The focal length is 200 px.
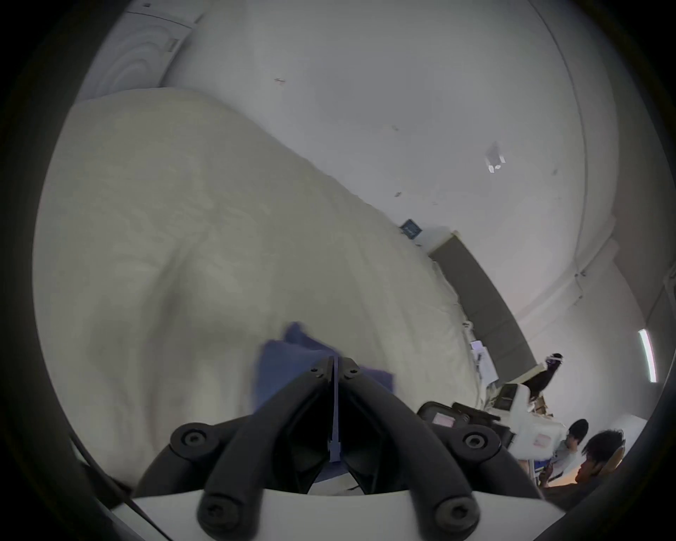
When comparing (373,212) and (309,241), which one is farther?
(373,212)

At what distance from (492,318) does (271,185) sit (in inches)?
51.72

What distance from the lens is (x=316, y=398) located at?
72mm

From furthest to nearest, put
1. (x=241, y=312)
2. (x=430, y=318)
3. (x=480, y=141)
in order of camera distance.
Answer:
(x=480, y=141) → (x=430, y=318) → (x=241, y=312)

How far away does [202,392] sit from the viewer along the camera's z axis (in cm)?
14.0

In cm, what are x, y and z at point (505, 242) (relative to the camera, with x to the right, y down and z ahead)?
(184.7, -31.4, 169.0)

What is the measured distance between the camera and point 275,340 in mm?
237

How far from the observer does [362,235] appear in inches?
28.16

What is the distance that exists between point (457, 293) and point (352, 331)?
1.154m

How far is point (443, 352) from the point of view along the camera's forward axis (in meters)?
0.608

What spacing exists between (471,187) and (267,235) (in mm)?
1562

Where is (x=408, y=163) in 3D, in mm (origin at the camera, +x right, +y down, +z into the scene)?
(438, -675, 1085)

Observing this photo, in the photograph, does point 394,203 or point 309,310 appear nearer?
point 309,310

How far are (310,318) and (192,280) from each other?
17.8 centimetres

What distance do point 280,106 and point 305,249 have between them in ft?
2.955

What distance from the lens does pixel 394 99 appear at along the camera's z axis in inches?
31.26

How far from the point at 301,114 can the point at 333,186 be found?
0.444 metres

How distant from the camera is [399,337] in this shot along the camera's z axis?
453 millimetres

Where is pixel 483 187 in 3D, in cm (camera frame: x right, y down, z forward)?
(115.7, -66.8, 123.0)

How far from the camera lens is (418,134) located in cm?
94.9

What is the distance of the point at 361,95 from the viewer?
0.772m

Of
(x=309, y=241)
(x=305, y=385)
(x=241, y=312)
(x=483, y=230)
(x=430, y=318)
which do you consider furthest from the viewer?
(x=483, y=230)

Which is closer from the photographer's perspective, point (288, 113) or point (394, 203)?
point (288, 113)
